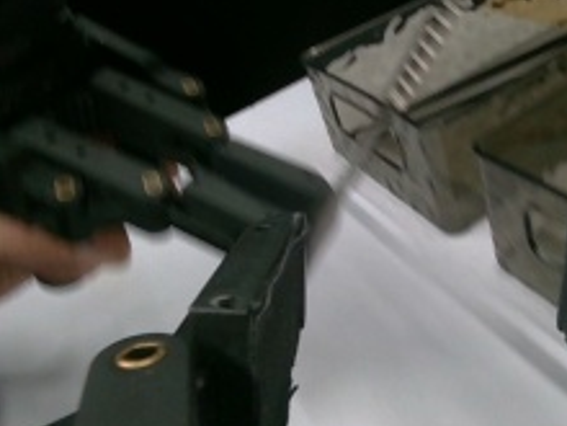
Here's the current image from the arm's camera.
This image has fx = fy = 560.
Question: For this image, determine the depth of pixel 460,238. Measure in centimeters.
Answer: Somewhere near 30.9 centimeters.

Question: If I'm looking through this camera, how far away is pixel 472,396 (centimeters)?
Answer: Somewhere near 23.3 centimeters.

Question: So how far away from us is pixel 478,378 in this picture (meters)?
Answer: Depth: 0.239 meters.

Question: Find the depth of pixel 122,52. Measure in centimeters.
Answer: Roughly 20.5 centimeters from the viewpoint.

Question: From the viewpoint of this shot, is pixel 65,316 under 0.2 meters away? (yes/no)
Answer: no

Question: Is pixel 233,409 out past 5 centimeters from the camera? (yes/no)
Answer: yes

